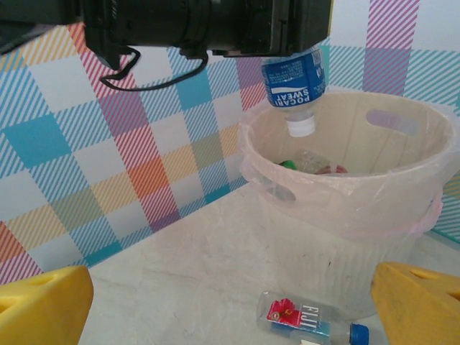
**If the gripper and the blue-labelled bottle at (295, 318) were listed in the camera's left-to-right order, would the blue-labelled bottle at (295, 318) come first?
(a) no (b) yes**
(a) no

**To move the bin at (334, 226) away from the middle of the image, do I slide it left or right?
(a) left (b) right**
(b) right

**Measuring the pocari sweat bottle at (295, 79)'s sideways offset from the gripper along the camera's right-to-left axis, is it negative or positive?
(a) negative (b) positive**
(a) negative

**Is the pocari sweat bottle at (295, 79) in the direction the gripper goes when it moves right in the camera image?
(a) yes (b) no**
(a) yes

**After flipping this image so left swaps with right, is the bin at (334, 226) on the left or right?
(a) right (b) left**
(b) left

